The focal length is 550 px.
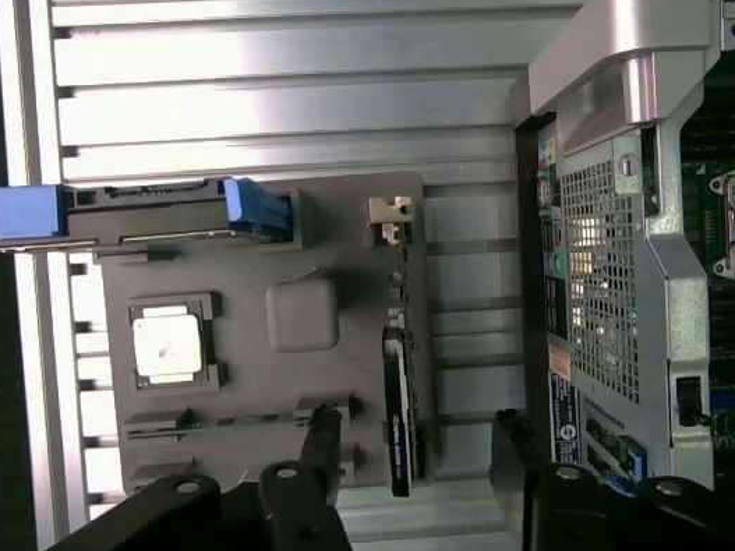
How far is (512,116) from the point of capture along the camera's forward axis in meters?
0.371

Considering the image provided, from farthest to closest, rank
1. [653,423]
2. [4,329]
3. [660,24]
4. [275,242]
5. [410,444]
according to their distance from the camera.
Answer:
[4,329]
[275,242]
[410,444]
[653,423]
[660,24]

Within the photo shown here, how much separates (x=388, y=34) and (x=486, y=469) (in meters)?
0.310

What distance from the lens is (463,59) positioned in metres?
0.369

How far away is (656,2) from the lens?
20.1 centimetres

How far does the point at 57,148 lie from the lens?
378 millimetres

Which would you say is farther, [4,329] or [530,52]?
[4,329]

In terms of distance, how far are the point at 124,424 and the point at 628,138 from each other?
1.098 feet

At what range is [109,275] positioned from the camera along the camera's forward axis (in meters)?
0.374

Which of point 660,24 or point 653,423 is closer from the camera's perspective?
point 660,24

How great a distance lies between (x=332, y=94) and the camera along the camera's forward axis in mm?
373

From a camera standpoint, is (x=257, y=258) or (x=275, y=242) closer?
(x=275, y=242)

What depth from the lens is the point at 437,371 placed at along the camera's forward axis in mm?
384

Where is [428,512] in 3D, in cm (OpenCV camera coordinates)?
(4.4, 16.7, 39.0)

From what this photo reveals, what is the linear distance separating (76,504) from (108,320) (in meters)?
0.133

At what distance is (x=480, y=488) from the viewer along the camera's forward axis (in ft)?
1.271

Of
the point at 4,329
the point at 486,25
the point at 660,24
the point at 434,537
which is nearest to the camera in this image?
the point at 660,24

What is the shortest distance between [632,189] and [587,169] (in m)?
0.058

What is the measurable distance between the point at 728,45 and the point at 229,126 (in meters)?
0.291

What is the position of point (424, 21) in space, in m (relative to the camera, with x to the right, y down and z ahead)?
(0.039, -0.174, 0.368)

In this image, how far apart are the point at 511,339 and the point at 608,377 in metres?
0.113

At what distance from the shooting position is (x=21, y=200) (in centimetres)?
21.8

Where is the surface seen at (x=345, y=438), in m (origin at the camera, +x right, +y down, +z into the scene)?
(-0.015, 0.112, 0.381)
